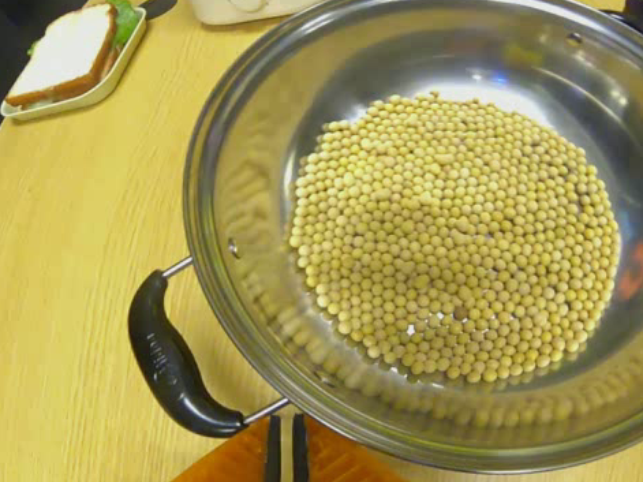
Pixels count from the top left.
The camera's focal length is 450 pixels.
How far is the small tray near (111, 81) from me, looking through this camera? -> approx. 30.3 cm
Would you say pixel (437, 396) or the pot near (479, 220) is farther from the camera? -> the pot near (479, 220)
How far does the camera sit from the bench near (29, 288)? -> approx. 23.9 cm
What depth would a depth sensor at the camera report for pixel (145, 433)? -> approx. 18.8 cm
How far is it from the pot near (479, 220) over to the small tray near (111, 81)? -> approx. 29.8 cm
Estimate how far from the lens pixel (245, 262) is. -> approx. 17.8 cm
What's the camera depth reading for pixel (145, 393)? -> approx. 19.8 cm
